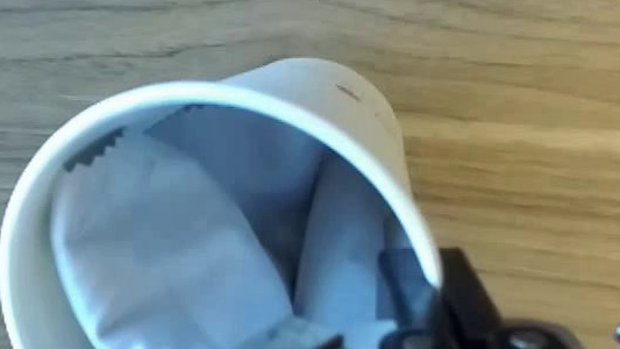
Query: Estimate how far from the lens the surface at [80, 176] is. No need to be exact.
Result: Around 6 in.
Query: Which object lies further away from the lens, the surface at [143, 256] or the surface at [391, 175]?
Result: The surface at [143, 256].
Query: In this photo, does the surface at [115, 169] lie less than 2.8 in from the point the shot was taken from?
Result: No.
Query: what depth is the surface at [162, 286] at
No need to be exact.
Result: Around 7 in.
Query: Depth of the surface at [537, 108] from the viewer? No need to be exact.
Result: Around 11 in.
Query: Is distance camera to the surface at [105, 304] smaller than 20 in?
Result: Yes.
